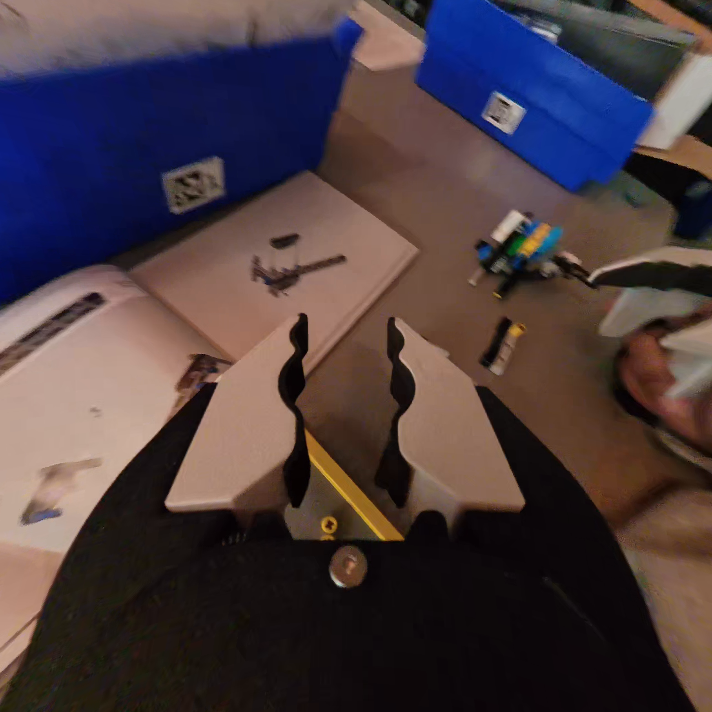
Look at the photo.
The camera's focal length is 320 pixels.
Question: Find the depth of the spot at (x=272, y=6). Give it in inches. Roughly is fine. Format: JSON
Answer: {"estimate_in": 6}

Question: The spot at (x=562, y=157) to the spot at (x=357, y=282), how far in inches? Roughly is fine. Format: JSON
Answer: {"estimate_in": 14}

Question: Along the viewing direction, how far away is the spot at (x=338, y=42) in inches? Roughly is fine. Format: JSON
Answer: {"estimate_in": 8}

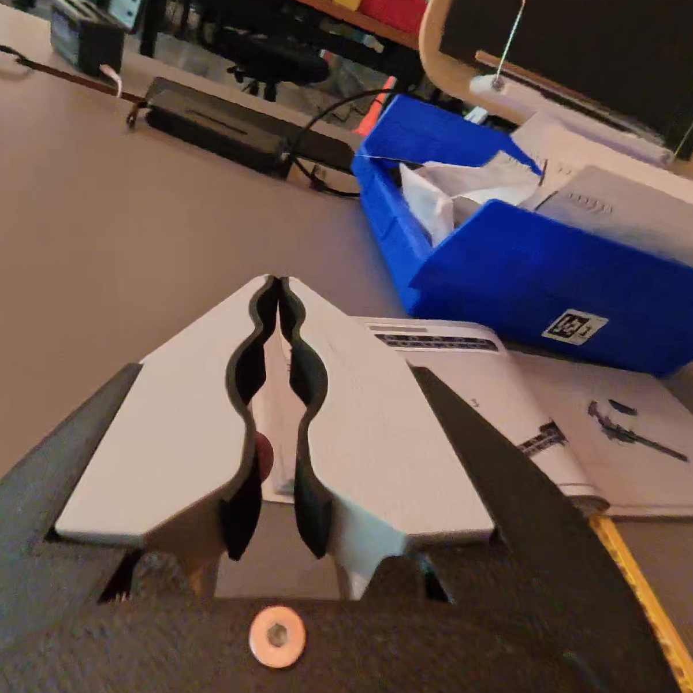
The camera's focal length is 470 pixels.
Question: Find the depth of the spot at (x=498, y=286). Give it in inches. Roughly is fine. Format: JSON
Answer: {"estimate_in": 13}

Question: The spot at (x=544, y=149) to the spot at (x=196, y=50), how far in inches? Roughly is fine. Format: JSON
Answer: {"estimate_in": 153}

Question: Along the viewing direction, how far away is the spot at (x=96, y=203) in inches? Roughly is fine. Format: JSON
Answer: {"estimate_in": 11}

